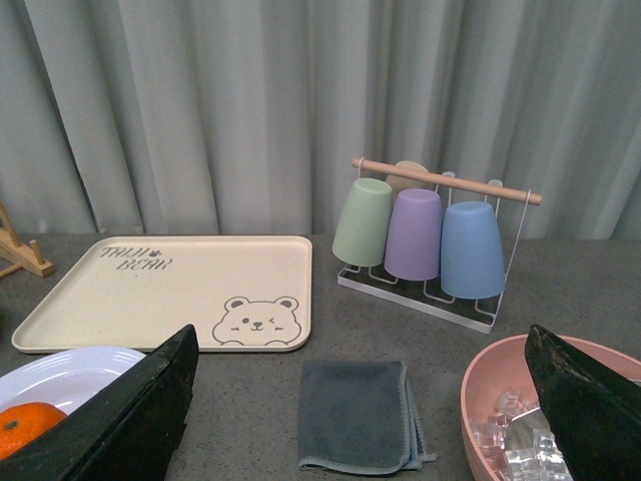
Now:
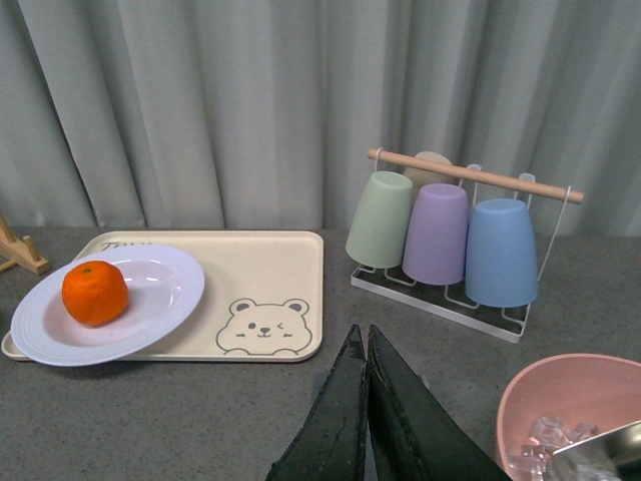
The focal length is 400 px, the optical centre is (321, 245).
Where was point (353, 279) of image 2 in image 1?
[339, 278]
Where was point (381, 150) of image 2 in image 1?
[363, 159]
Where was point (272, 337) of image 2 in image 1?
[265, 330]
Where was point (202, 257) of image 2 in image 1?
[198, 260]
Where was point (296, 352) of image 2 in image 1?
[287, 343]
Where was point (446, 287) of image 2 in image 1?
[424, 283]
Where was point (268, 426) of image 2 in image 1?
[261, 407]
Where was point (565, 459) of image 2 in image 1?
[523, 425]
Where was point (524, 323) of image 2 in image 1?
[495, 315]
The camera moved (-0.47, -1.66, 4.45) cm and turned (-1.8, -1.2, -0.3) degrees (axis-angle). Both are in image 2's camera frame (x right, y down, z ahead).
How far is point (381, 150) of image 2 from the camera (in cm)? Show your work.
Match in image 1: (363, 159)
Lens distortion: small
Corrected for the turn = (363, 159) rotated by (1.8, 1.2, 0.3) degrees = (372, 146)
Disparity in x = 372 - 381 = -9 px, too small to triangulate
Estimated depth ≈ 51.5 cm
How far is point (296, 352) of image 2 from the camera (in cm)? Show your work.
Match in image 1: (287, 343)
Lens distortion: small
Corrected for the turn = (287, 343) rotated by (1.8, 1.2, 0.3) degrees = (295, 329)
Disparity in y = 329 - 352 = -23 px
Pixels from centre = 329 - 245 = 84 px
Depth = (focal length · move down - pixels from centre · move ahead) / disparity = (400 · (-1.66) - 84 · 4.45) / (-23) = (-664 - 373.8) / (-23) = -1037.8 / (-23) = 45.1 cm
